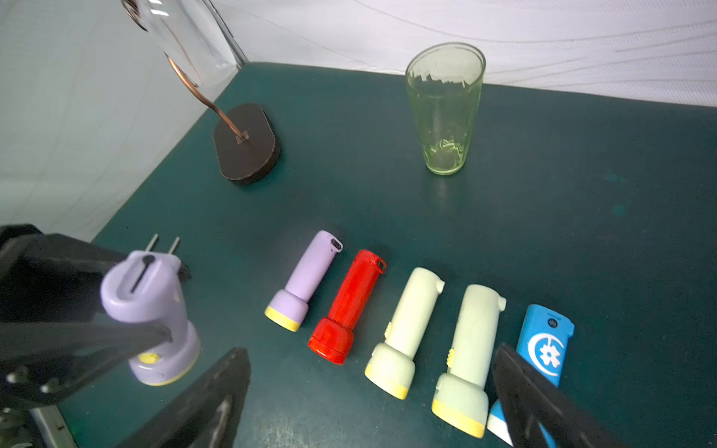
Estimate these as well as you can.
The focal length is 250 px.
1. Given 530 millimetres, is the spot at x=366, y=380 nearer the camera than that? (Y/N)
Y
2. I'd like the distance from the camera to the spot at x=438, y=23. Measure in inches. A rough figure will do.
17 inches
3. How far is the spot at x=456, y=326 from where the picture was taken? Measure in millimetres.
263 millimetres
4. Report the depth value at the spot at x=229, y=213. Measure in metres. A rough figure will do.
0.46 metres
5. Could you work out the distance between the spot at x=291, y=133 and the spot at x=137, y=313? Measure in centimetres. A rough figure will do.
43 centimetres
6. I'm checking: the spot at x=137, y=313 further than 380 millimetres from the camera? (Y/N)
N
